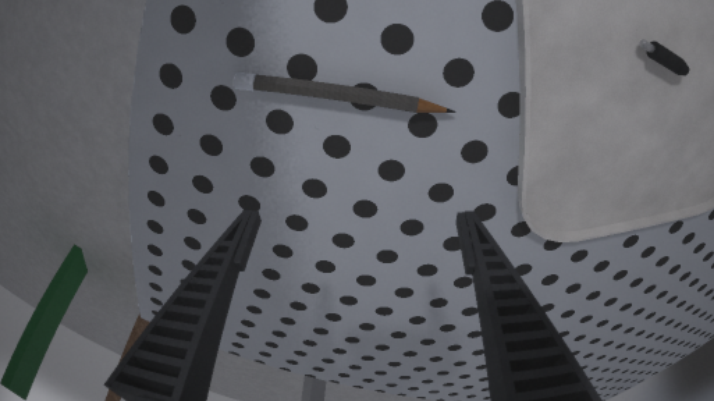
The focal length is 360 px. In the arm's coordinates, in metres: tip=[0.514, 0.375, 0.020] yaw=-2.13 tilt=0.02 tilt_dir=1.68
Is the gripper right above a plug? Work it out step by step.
Plug: pixel (664, 57)
Where the gripper would land: (372, 81)
Error right in the picture ~ 0.180 m
Error up in the picture ~ 0.038 m
Picture right, in the arm's axes = (cos(yaw), sin(yaw)) = (cos(-2.13), sin(-2.13)) = (-0.531, -0.848)
Picture up, in the arm's axes = (-sin(yaw), cos(yaw)) = (0.848, -0.531)
Move = error right * picture right + error up * picture up = 0.180 * (-0.531, -0.848) + 0.038 * (0.848, -0.531) = (-0.063, -0.173) m
Target = tip + move = (0.514, 0.375) + (-0.063, -0.173) = (0.451, 0.202) m
Length of the move = sqrt((-0.063)**2 + (-0.173)**2) = 0.184 m
Lined up (within 0.02 m)? 0.184 >= 0.02, so no
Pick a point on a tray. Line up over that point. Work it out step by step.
Tray: pixel (622, 102)
Where the gripper would land: (372, 81)
Error right in the picture ~ 0.166 m
Error up in the picture ~ -0.001 m
Picture right, in the arm's axes = (cos(yaw), sin(yaw)) = (cos(-2.13), sin(-2.13)) = (-0.531, -0.848)
Picture up, in the arm's axes = (-sin(yaw), cos(yaw)) = (0.848, -0.531)
Move = error right * picture right + error up * picture up = 0.166 * (-0.531, -0.848) + (-0.001) * (0.848, -0.531) = (-0.089, -0.140) m
Target = tip + move = (0.514, 0.375) + (-0.089, -0.140) = (0.425, 0.235) m
Length of the move = sqrt((-0.089)**2 + (-0.140)**2) = 0.166 m
Lined up before the move (within 0.02 m)? 0.166 >= 0.02, so no
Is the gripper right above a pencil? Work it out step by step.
Pencil: pixel (336, 92)
Where the gripper would land: (372, 81)
Error right in the picture ~ -0.020 m
Error up in the picture ~ -0.002 m
Picture right, in the arm's axes = (cos(yaw), sin(yaw)) = (cos(-2.13), sin(-2.13)) = (-0.531, -0.848)
Picture up, in the arm's axes = (-sin(yaw), cos(yaw)) = (0.848, -0.531)
Move = error right * picture right + error up * picture up = -0.020 * (-0.531, -0.848) + (-0.002) * (0.848, -0.531) = (0.009, 0.018) m
Target = tip + move = (0.514, 0.375) + (0.009, 0.018) = (0.523, 0.393) m
Length of the move = sqrt(0.009**2 + 0.018**2) = 0.02012 m
Lined up (within 0.02 m)? 0.02012 >= 0.02, so no
